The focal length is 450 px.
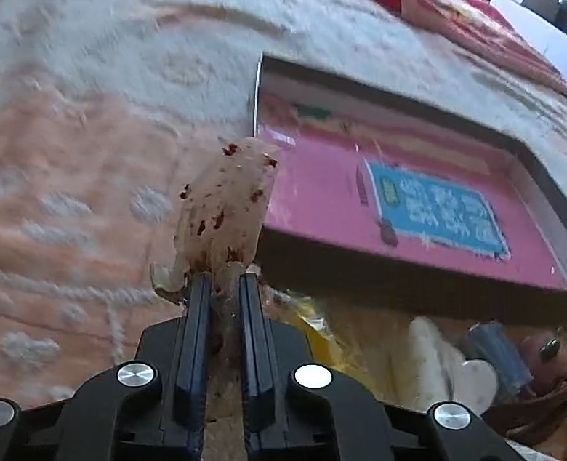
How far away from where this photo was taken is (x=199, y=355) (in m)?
0.089

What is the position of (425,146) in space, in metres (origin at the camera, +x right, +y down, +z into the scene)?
(0.139, -0.078, 0.415)

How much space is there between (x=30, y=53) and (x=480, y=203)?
0.410 meters

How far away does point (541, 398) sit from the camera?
19.3 centimetres

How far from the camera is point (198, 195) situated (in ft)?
0.429

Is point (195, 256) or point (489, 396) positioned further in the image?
point (489, 396)

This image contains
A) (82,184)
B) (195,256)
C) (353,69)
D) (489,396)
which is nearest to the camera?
(195,256)

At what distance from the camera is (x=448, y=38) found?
2.659 feet

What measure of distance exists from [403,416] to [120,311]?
0.468ft

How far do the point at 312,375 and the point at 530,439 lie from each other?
7.61 inches

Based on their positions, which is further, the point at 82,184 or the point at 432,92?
the point at 432,92

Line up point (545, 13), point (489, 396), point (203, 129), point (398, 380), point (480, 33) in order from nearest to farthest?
point (489, 396)
point (398, 380)
point (203, 129)
point (480, 33)
point (545, 13)

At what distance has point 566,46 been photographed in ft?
5.649

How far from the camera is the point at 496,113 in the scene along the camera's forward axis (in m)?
0.603

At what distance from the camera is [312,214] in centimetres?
28.5

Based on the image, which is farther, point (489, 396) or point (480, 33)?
point (480, 33)

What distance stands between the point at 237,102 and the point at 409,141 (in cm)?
16.6

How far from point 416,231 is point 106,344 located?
0.218 metres

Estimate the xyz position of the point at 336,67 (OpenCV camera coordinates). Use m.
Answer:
(0.067, -0.190, 0.503)

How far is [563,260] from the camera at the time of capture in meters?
0.348

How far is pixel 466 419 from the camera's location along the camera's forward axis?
0.237 ft

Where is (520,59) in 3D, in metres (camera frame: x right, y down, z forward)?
(0.575, -0.379, 0.901)

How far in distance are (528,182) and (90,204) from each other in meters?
0.409
